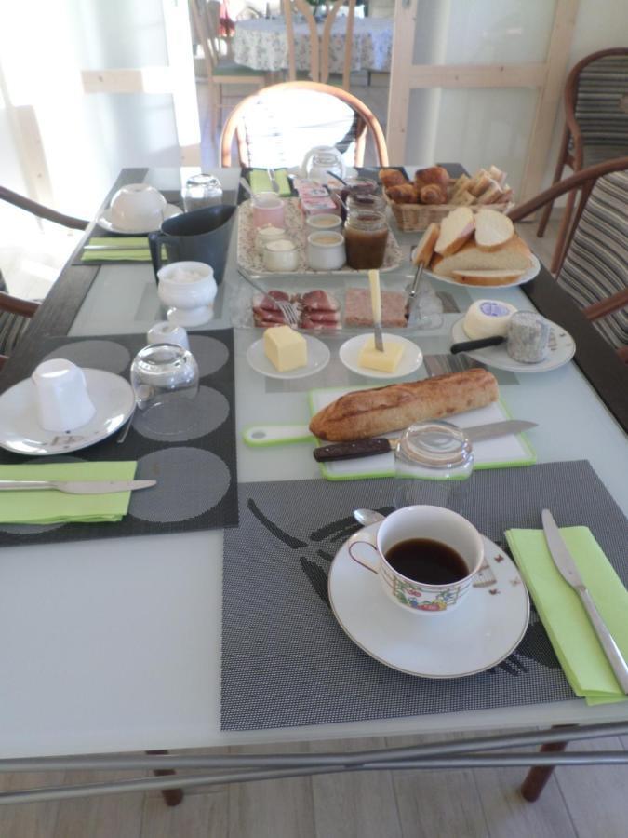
[request] For the serving tray at (299,239) and the white saucer at (433,631), which is farther from the camera?
[reply] the serving tray
[request] I need the width of the white saucer at (433,631). (Unit: millimetres)
[reply] 195 millimetres
[request] Range to the baguette loaf at (403,404) (millimetres)?
[reply] 1154 millimetres
[request] longest dimension the baguette loaf at (403,404)
(Unit: millimetres)
[reply] 247 millimetres
